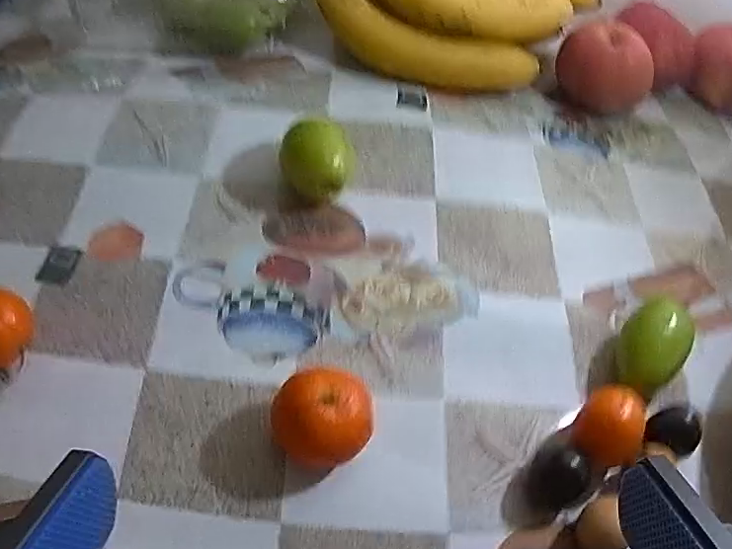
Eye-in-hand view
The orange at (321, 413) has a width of 3.9 centimeters.
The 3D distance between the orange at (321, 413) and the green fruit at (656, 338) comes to 15.9 centimeters.
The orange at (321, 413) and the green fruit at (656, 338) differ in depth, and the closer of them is the orange.
